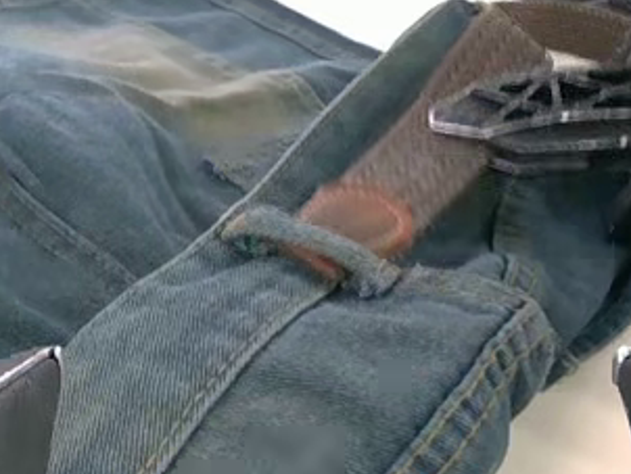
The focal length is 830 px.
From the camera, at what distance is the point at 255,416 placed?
0.182m

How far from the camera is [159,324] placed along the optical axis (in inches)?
7.97

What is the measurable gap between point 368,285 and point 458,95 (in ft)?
0.282

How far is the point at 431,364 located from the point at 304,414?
0.036 m

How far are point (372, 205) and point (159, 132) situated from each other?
0.108 metres

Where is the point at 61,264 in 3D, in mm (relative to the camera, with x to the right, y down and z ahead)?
(-77, 8, 245)

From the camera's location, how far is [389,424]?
0.611 feet

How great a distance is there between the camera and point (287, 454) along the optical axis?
0.174 m

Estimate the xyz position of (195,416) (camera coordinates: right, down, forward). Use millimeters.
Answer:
(-27, 40, 179)

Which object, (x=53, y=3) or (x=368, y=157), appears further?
(x=53, y=3)

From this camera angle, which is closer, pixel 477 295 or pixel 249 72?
pixel 477 295

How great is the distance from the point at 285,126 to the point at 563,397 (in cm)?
16.6

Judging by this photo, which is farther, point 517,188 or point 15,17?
point 15,17

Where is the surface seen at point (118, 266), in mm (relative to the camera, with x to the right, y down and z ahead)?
(-60, 9, 249)

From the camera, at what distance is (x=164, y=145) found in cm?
31.2

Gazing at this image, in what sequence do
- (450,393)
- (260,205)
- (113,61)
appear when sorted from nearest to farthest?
(450,393) → (260,205) → (113,61)

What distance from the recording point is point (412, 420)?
0.188m

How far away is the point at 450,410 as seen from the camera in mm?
189

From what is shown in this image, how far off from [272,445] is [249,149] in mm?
177

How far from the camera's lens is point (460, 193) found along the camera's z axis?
0.254 m

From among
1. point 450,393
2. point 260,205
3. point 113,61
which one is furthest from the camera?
point 113,61

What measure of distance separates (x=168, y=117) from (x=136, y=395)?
0.558ft

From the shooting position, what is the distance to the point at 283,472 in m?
0.170
